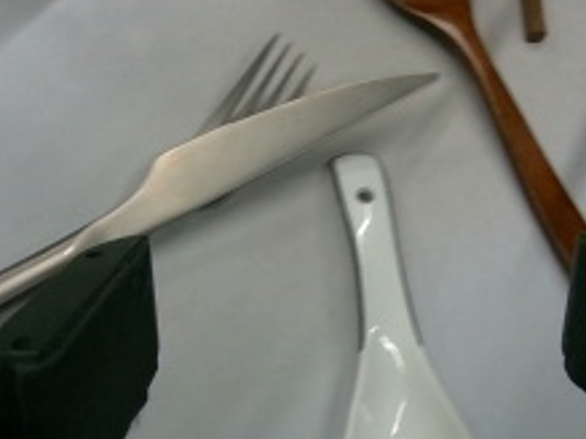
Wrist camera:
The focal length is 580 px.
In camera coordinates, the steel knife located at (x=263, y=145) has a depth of 18.6 centimetres.
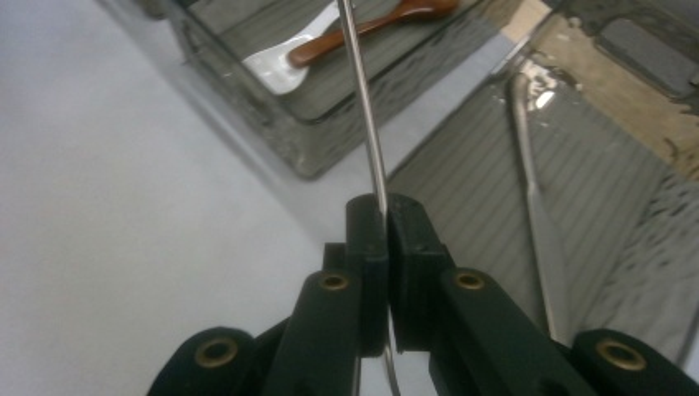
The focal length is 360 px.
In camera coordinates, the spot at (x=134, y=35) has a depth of 28.4 centimetres.
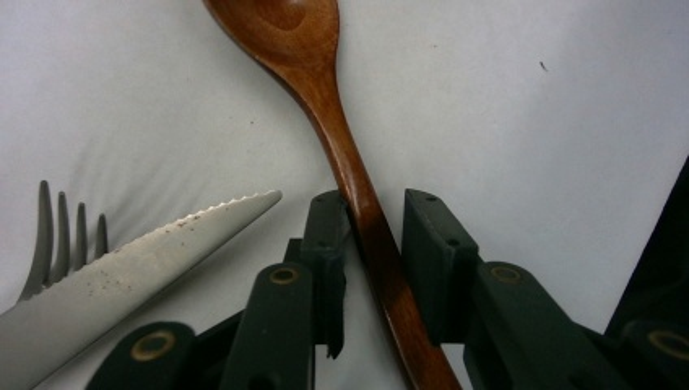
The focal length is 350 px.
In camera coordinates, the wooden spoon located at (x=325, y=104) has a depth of 9.4 centimetres.
